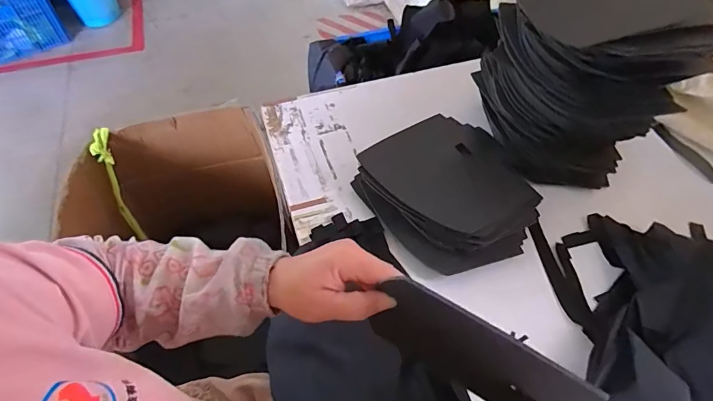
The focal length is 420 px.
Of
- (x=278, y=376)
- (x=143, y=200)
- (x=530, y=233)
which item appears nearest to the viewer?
(x=278, y=376)

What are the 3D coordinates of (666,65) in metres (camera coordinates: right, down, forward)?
(0.394, -0.171, 0.530)

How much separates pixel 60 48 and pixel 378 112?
6.297 feet

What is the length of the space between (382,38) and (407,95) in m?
0.426

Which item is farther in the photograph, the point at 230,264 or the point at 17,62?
the point at 17,62

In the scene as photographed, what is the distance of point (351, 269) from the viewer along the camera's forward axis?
33.1 centimetres

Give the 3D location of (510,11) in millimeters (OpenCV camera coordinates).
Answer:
(266, -326, 721)

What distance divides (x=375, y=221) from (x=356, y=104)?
279 mm

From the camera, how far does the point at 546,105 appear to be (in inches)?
25.88

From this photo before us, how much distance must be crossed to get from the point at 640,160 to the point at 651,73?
0.765 feet

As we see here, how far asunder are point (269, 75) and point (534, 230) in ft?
6.043

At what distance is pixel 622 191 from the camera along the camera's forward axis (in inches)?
27.43

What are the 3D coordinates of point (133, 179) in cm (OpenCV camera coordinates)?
(-64.3, -6.2, 120.3)

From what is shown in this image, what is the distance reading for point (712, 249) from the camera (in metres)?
0.560

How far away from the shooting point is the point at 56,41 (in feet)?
6.544

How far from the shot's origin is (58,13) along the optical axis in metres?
2.006

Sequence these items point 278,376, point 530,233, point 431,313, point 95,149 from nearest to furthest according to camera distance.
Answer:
1. point 431,313
2. point 278,376
3. point 530,233
4. point 95,149

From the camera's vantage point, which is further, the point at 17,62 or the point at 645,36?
the point at 17,62

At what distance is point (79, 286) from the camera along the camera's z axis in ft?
1.084

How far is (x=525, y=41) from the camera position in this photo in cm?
66.2

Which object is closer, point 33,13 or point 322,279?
point 322,279

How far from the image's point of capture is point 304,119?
800 mm

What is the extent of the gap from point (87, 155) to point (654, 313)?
110.8 centimetres
